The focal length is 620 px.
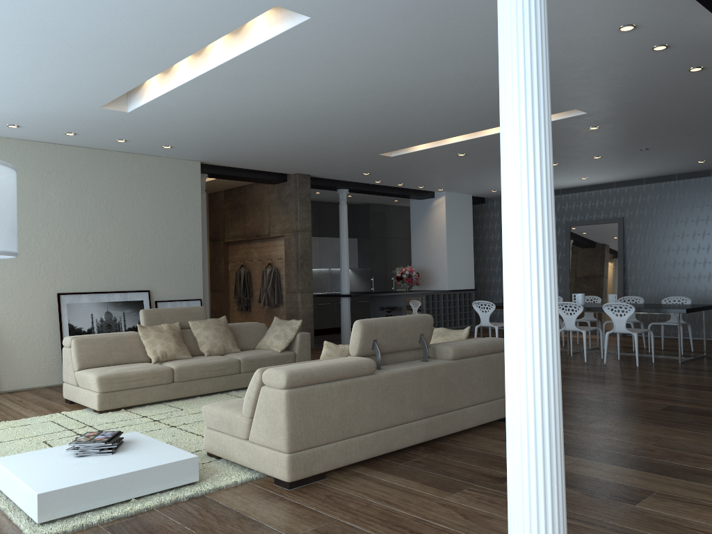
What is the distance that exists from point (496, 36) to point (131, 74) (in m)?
3.00

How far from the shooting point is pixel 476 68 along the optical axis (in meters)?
5.26

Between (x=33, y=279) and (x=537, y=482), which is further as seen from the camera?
(x=33, y=279)

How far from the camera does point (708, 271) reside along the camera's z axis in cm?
1087

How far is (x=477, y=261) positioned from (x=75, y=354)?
33.1 feet

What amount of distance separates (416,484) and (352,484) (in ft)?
1.27

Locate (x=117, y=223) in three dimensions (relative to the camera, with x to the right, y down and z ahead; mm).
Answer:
(-3157, -574, 8149)

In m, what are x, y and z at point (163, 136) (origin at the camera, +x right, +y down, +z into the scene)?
(-2.33, -1.57, 7.44)

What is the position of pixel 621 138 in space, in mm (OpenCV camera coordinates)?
(3496, -1700, 8126)

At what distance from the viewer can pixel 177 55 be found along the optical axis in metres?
4.80

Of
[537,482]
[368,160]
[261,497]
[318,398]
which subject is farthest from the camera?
[368,160]

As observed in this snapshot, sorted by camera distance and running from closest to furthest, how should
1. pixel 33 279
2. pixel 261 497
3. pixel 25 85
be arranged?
pixel 261 497
pixel 25 85
pixel 33 279

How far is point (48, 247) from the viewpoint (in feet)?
24.8

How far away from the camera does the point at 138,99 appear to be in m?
6.17

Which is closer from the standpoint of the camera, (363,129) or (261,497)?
(261,497)

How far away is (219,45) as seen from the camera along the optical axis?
502cm

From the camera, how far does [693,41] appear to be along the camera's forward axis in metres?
4.75

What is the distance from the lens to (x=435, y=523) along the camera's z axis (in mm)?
3086

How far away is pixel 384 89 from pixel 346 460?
3459 mm

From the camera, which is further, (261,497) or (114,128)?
(114,128)

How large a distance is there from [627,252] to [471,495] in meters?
9.75

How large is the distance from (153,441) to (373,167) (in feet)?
21.7

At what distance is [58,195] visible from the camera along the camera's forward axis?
7665mm
